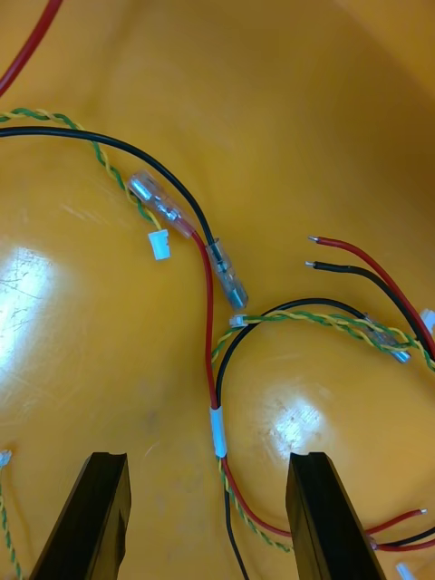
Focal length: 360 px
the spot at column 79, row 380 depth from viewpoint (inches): 4.9
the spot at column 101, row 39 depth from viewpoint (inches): 3.6
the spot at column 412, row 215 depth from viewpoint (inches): 4.4
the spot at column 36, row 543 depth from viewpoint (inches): 6.0
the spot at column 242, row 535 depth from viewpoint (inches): 6.2
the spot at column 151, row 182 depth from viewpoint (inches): 4.1
